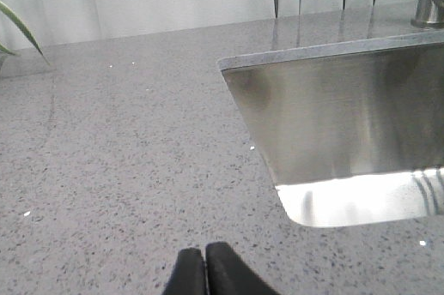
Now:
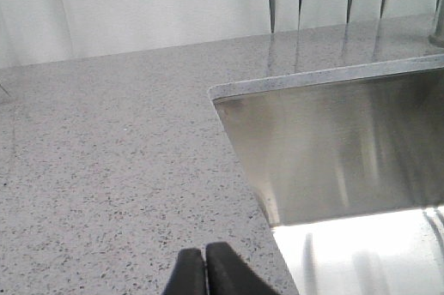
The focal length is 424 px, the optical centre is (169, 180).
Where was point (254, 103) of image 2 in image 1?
[256, 73]
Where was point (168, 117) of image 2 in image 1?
[183, 81]
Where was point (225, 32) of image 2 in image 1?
[234, 16]
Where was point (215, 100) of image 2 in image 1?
[223, 71]
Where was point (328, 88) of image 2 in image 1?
[320, 61]
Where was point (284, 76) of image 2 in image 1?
[282, 51]
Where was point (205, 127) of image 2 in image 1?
[213, 87]
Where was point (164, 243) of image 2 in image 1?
[179, 159]
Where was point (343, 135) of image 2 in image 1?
[333, 103]
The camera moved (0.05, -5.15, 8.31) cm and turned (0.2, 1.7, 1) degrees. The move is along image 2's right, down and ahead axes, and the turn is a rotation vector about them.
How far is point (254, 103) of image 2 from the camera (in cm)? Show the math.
In image 1: (256, 73)
Lens distortion: small
Without the rotation = (256, 73) rotated by (-0.2, -1.7, -1) degrees = (241, 74)
Shift in y = 74 - 103 = -29 px
Pixels from centre = 74 - 180 = -106 px
Depth = (focal length * move down - pixels from centre * move ahead) / shift = (424 * (-5.15) - (-106) * 8.31) / (-29) = (-2183.6 - (-880.86)) / (-29) = -1302.74 / (-29) = 44.9 cm
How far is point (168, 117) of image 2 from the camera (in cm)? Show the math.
In image 1: (183, 81)
Lens distortion: small
Without the rotation = (183, 81) rotated by (-0.2, -1.7, -1) degrees = (169, 82)
Shift in y = 82 - 117 = -35 px
Pixels from centre = 82 - 180 = -98 px
Depth = (focal length * move down - pixels from centre * move ahead) / shift = (424 * (-5.15) - (-98) * 8.31) / (-35) = (-2183.6 - (-814.38)) / (-35) = -1369.22 / (-35) = 39.1 cm
